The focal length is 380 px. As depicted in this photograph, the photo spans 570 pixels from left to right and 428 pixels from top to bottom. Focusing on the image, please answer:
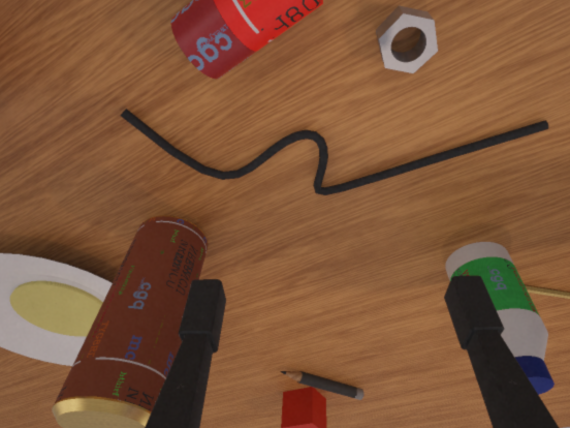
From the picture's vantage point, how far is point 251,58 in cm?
19.9

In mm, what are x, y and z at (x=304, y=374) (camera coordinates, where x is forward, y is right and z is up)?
(445, 23, -186)

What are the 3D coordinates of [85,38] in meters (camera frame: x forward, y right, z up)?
(0.198, -0.104, 0.091)

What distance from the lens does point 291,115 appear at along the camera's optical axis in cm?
22.1

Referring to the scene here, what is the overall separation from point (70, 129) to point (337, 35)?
17.0 centimetres

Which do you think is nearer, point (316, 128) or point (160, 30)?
point (160, 30)

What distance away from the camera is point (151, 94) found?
0.715 feet

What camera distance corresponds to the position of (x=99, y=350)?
206mm

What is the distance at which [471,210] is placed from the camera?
264 millimetres

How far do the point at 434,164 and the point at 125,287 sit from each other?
8.14 inches

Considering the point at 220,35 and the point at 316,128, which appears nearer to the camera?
the point at 220,35

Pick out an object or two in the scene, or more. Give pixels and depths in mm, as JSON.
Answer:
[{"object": "plate", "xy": [6, 322], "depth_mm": 389}, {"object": "can", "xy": [133, 334], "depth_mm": 213}, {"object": "battery", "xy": [245, 10], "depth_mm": 153}, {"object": "coaster", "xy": [56, 307], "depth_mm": 365}, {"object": "bottle", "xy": [508, 305], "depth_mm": 245}, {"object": "nut", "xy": [416, 52], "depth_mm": 184}]

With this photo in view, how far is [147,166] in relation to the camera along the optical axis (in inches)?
10.01

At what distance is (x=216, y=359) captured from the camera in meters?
0.441

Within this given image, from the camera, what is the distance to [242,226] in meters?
0.289

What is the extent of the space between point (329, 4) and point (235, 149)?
0.101 metres

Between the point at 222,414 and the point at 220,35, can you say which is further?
the point at 222,414

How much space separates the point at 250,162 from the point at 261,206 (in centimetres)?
4.1
